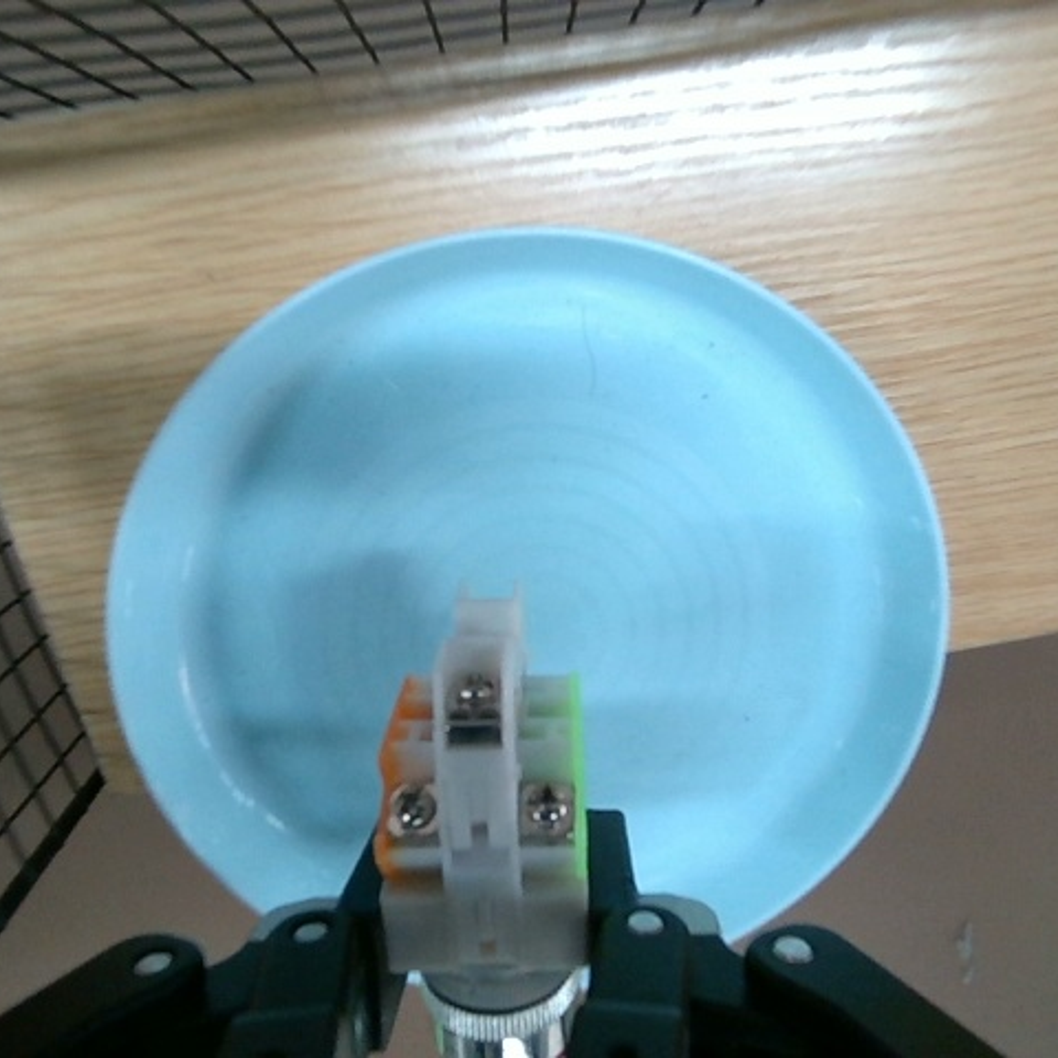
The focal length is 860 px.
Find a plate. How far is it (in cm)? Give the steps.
Location: (613, 488)
Opposite edges: (113, 550), (949, 604)
Size in the image = √((949 − 113)² + (604 − 550)²) = 838 px
Physical size ≈ 18.7 cm
Distance from the camera = focal length × physical size / size in the image = 860 × 18.7 / 838 = 19.2 cm
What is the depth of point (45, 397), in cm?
18.5
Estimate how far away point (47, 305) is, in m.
0.178
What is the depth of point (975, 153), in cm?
18.3
